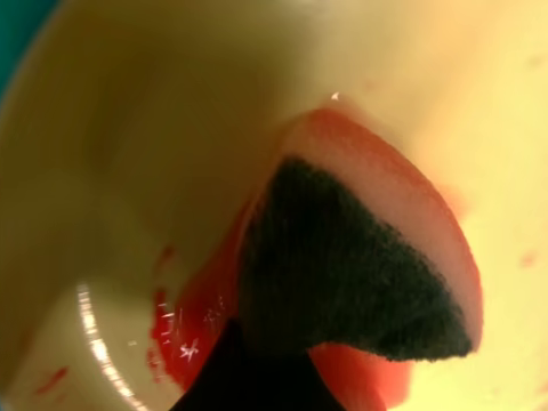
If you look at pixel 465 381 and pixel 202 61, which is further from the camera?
pixel 465 381

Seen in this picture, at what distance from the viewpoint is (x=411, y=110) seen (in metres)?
0.082

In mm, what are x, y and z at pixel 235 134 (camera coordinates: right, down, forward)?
(-8, -16, 82)

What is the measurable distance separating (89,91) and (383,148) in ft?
0.210

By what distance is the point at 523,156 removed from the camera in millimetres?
90

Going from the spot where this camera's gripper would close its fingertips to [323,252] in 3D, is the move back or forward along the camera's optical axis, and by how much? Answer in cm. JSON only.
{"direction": "back", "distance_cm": 1.8}

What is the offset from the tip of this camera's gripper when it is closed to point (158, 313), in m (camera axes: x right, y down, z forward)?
(-0.026, -0.005, 0.002)

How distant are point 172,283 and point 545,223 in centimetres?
9.8

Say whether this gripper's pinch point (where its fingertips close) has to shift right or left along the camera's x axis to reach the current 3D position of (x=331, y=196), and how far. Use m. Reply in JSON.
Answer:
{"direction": "right", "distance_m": 0.017}

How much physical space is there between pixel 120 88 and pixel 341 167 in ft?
0.158

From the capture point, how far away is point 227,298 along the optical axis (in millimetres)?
94

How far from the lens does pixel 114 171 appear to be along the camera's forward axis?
0.081 metres

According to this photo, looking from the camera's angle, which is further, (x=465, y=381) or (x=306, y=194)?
(x=465, y=381)

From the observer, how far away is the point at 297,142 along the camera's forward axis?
8.1 centimetres

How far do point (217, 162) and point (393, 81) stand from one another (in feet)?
0.136

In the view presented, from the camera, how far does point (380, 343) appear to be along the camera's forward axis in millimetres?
85

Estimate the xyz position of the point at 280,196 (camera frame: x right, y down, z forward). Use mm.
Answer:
(1, -2, 78)

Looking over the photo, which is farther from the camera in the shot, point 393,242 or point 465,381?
point 465,381

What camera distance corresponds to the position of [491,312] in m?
0.110

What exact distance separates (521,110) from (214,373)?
0.085m

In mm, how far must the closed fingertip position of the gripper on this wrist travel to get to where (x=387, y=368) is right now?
44

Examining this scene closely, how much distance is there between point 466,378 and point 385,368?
3.1cm

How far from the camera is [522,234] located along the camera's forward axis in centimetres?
10.0

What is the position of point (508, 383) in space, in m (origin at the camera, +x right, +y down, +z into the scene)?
(0.076, 0.057, 0.122)

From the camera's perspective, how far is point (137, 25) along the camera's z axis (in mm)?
69
